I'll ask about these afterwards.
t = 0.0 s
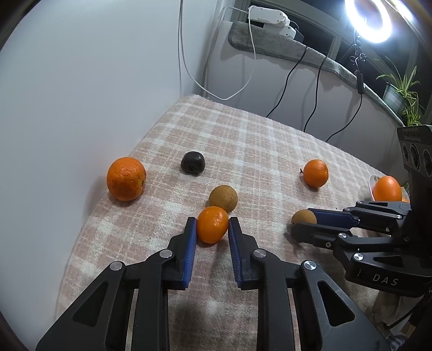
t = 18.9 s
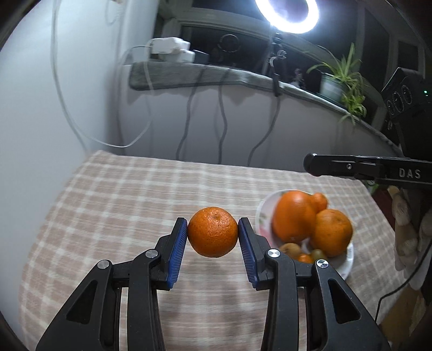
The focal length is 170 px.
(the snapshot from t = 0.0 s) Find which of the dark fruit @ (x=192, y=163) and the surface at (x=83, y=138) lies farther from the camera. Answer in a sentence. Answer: Between the dark fruit @ (x=192, y=163) and the surface at (x=83, y=138), the greater distance from the camera belongs to the dark fruit @ (x=192, y=163).
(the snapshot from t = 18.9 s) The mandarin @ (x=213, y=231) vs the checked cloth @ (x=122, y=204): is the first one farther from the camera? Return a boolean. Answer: False
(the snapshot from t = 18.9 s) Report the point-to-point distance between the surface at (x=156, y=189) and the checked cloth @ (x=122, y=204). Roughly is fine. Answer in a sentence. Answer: Taking depth into account, the surface at (x=156, y=189) and the checked cloth @ (x=122, y=204) are 64 mm apart.
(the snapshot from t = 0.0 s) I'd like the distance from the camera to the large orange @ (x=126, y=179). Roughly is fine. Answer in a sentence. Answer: Seen from the camera, the large orange @ (x=126, y=179) lies at a depth of 119 mm.
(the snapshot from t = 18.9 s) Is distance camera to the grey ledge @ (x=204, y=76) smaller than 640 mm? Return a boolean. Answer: True
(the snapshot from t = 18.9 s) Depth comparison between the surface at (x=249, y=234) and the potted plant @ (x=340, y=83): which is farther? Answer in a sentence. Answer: Depth comparison of the surface at (x=249, y=234) and the potted plant @ (x=340, y=83): the farther is the potted plant @ (x=340, y=83).
